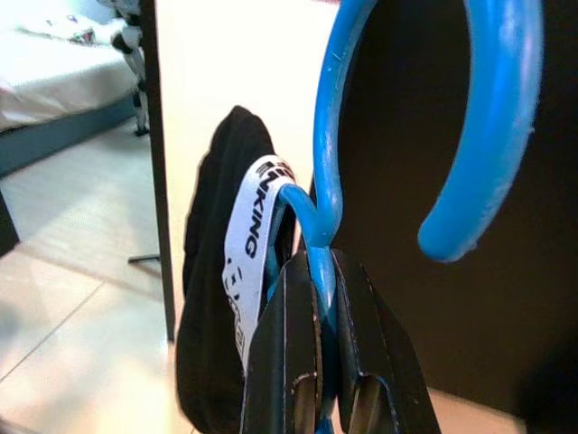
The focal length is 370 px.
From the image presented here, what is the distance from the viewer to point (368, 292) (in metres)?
0.081

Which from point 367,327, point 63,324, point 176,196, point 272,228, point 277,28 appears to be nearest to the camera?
point 367,327

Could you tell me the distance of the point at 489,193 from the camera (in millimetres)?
65

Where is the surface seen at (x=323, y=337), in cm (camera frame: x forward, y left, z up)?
(7.7, -0.7, -2.7)

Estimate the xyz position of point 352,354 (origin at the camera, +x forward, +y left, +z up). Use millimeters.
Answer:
(68, -12, -27)

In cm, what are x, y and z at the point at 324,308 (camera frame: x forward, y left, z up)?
(8.0, -0.8, -2.1)

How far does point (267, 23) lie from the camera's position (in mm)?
587

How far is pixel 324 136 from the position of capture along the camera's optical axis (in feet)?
0.323

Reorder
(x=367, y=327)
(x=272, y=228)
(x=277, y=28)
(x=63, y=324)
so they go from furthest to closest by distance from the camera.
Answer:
(x=63, y=324), (x=277, y=28), (x=272, y=228), (x=367, y=327)

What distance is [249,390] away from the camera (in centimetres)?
6.8

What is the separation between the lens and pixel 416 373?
0.217 ft

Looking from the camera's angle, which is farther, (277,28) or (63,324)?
(63,324)

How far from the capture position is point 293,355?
6.6 centimetres

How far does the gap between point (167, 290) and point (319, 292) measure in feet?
2.917

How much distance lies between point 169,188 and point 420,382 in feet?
2.589

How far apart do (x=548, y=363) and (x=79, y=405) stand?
3.828 ft

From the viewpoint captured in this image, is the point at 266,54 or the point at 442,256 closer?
the point at 442,256

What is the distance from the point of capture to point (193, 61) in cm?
65.7

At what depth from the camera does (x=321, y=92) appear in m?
0.098

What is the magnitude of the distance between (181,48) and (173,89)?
0.261 feet

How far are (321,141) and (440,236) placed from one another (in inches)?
1.65

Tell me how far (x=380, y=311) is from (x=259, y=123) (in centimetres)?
17.2

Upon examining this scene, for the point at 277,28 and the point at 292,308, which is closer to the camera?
the point at 292,308
